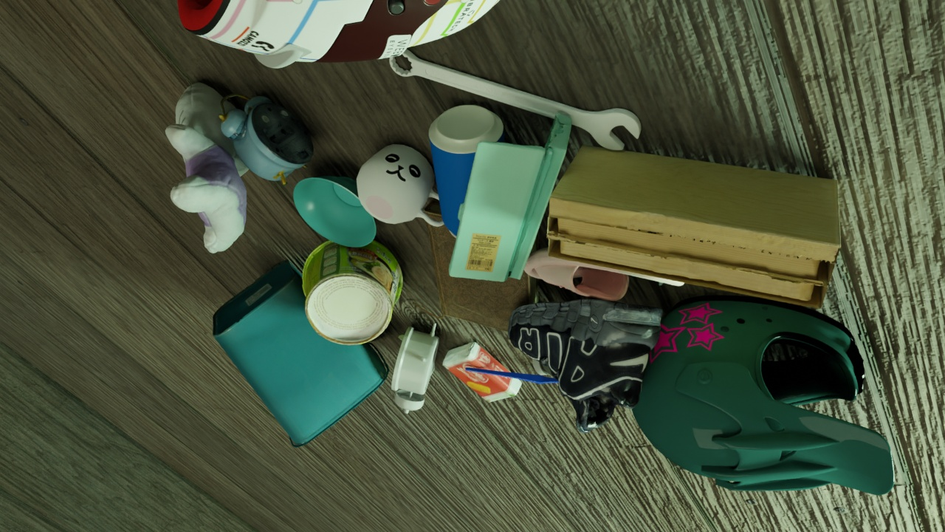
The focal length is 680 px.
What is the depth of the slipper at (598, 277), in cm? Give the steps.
Edges: (535, 252), (678, 286)
Physical size parallel to the image plane ≈ 16.5 cm
Size in pixels = √((678 − 535)² + (286 − 252)²) = 147 px
Distance = focal length × physical size / size in pixels = 680 × 16.5 / 147 = 76.3 cm
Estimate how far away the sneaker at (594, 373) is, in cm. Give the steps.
Edges: (507, 332), (660, 331)
Physical size parallel to the image plane ≈ 18.4 cm
Size in pixels = √((660 − 507)² + (332 − 331)²) = 153 px
Distance = focal length × physical size / size in pixels = 680 × 18.4 / 153 = 81.8 cm
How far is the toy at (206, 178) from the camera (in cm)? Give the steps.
Edges: (201, 82), (215, 253)
Physical size parallel to the image plane ≈ 21.3 cm
Size in pixels = √((215 − 201)² + (253 − 82)²) = 172 px
Distance = focal length × physical size / size in pixels = 680 × 21.3 / 172 = 84.2 cm
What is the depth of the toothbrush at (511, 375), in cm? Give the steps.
Edges: (465, 367), (557, 382)
Physical size parallel to the image plane ≈ 14.5 cm
Size in pixels = √((557 − 465)² + (382 − 367)²) = 93 px
Distance = focal length × physical size / size in pixels = 680 × 14.5 / 93 = 106.0 cm
